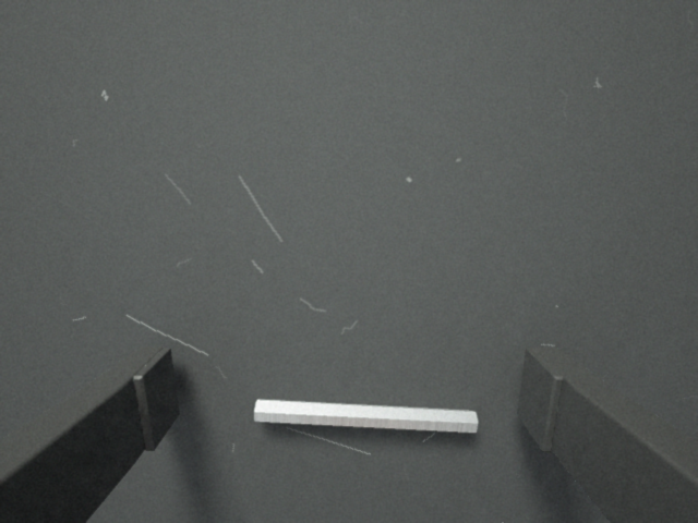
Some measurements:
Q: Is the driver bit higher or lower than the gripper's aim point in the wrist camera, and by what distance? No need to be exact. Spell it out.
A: Down: one centimetre.
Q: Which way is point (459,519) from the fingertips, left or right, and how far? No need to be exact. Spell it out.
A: Right: four centimetres.
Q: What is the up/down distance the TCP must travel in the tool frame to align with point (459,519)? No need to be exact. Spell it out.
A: Down: five centimetres.
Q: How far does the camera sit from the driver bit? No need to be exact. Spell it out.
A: Ten centimetres.
